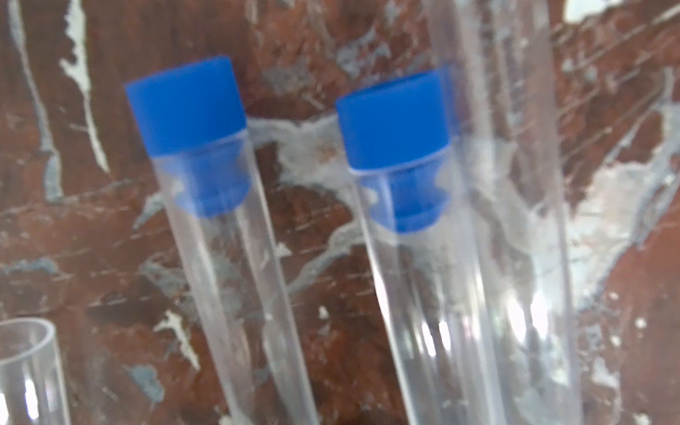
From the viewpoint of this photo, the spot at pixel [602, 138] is 8 centimetres away.
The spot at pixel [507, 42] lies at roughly 7 centimetres from the camera.
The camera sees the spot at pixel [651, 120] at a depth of 8 centimetres.
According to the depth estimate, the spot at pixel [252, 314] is 8 centimetres from the camera.
